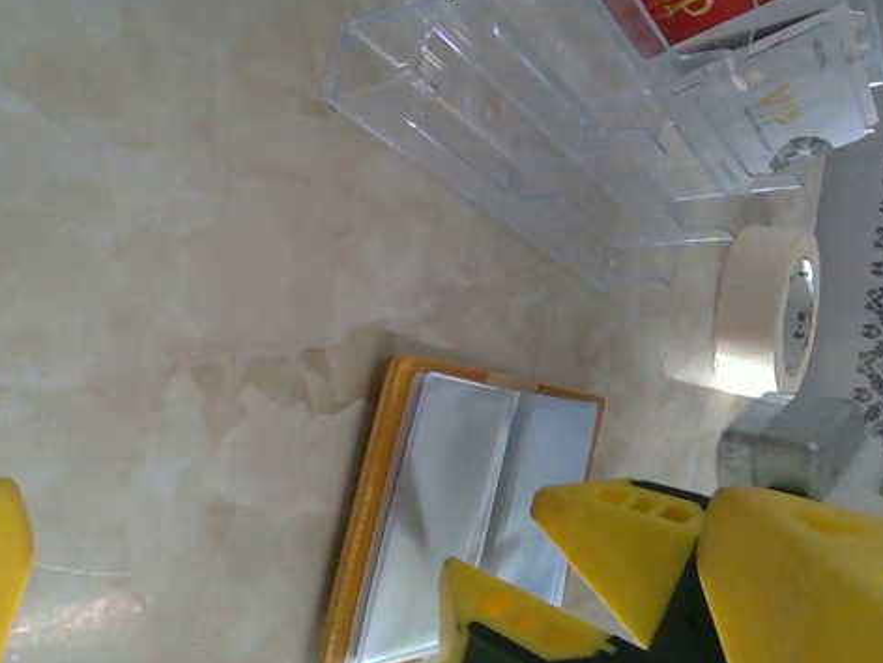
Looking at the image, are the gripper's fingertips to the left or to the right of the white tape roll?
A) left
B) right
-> A) left
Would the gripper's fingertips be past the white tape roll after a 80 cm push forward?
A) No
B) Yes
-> B) Yes
